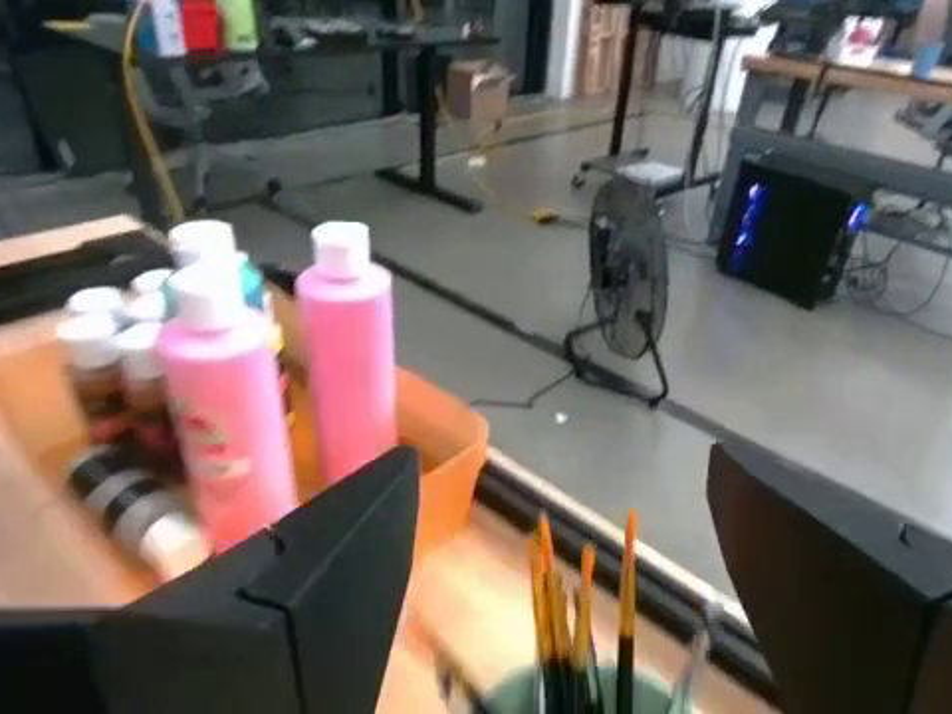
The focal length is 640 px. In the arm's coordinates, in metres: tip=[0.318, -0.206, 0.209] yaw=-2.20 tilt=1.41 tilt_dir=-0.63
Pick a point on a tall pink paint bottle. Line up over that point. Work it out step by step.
Tall pink paint bottle: at (346, 284)
Spot straight below the gripper: below the image
Error right in the image ≈ -0.096 m
Error up in the image ≈ 0.219 m
Image right, in the arm's axes = (cos(yaw), sin(yaw)) = (cos(-2.20), sin(-2.20)) = (-0.589, -0.808)
Image up, in the arm's axes = (-sin(yaw), cos(yaw)) = (0.808, -0.589)
Move = error right × image right + error up × image up = -0.096 × (-0.589, -0.808) + 0.219 × (0.808, -0.589) = (0.233, -0.051) m
Goal = tip + move = (0.318, -0.206) + (0.233, -0.051) = (0.551, -0.257) m
Distance to move = √(0.233² + (-0.051)²) = 0.239 m
Lined up before moving (within 0.02 m)? 0.239 ≥ 0.02, so no
